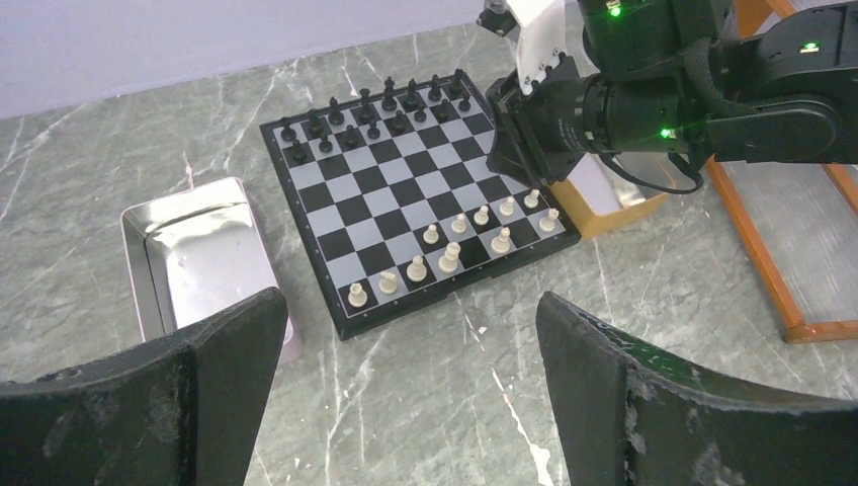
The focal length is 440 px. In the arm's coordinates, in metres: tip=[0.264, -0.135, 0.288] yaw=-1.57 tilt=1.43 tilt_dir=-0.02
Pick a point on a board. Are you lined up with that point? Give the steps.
Board: pixel (392, 186)
Where the gripper would land, going straight down: (392, 426)
Offset right in the picture ≈ -0.014 m
Offset up in the picture ≈ 0.249 m
Picture right, in the arm's axes = (cos(yaw), sin(yaw)) = (cos(-1.57), sin(-1.57)) = (0.001, -1.000)
Picture up, in the arm's axes = (-sin(yaw), cos(yaw)) = (1.000, 0.001)
Move = offset right × picture right + offset up × picture up = -0.014 × (0.001, -1.000) + 0.249 × (1.000, 0.001) = (0.249, 0.014) m
Target = tip + move = (0.264, -0.135) + (0.249, 0.014) = (0.513, -0.121) m
Length of the move = √(0.249² + 0.014²) = 0.249 m
Lined up (within 0.02 m)? 0.249 ≥ 0.02, so no
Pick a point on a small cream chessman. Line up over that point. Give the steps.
Small cream chessman: pixel (502, 240)
Where the gripper would land, going straight down: (392, 426)
Offset right in the picture ≈ 0.103 m
Offset up in the picture ≈ 0.174 m
Picture right, in the arm's axes = (cos(yaw), sin(yaw)) = (cos(-1.57), sin(-1.57)) = (0.001, -1.000)
Picture up, in the arm's axes = (-sin(yaw), cos(yaw)) = (1.000, 0.001)
Move = offset right × picture right + offset up × picture up = 0.103 × (0.001, -1.000) + 0.174 × (1.000, 0.001) = (0.174, -0.103) m
Target = tip + move = (0.264, -0.135) + (0.174, -0.103) = (0.438, -0.238) m
Length of the move = √(0.174² + (-0.103)²) = 0.202 m
Lined up before the move (within 0.02 m)? 0.202 ≥ 0.02, so no
